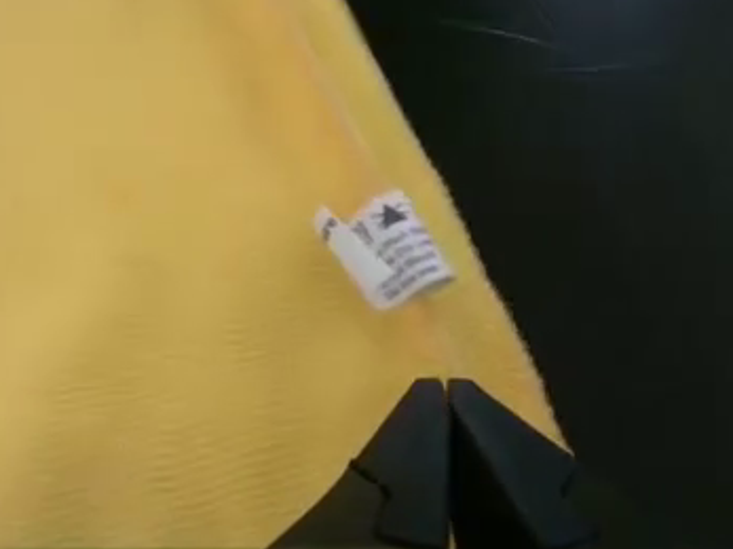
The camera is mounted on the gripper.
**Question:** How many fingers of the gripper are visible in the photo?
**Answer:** Two fingers

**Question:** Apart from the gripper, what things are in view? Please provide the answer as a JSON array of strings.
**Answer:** ["yellow cloth", "white label with dark print", "black surface"]

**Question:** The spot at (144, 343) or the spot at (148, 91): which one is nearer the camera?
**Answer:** spot at (144, 343)

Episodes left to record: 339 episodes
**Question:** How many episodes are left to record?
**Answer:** There are 339 episodes left to record.

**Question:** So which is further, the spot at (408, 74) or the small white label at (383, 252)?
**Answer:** spot at (408, 74)

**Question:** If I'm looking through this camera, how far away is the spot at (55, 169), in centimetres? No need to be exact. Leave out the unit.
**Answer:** 15

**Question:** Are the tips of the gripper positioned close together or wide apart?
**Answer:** Close together

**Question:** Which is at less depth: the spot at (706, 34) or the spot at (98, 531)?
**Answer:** spot at (98, 531)

